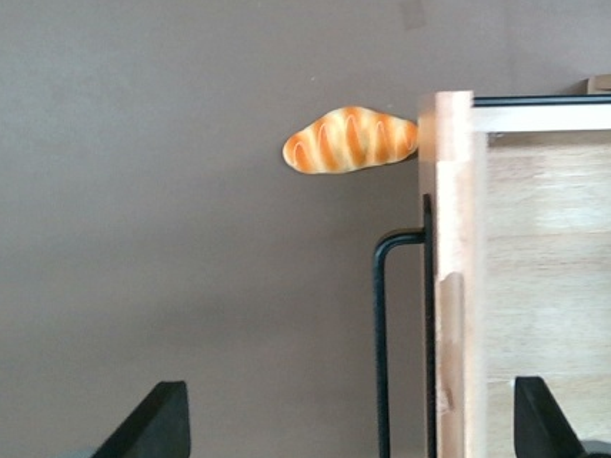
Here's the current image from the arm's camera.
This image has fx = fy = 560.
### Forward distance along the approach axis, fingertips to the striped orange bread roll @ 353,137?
38.3 centimeters.

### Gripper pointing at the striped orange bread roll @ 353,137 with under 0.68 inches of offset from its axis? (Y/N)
N.

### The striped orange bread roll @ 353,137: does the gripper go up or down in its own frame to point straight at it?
Up.

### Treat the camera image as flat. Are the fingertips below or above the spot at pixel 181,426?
Above.

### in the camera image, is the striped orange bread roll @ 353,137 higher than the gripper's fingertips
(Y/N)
Y.

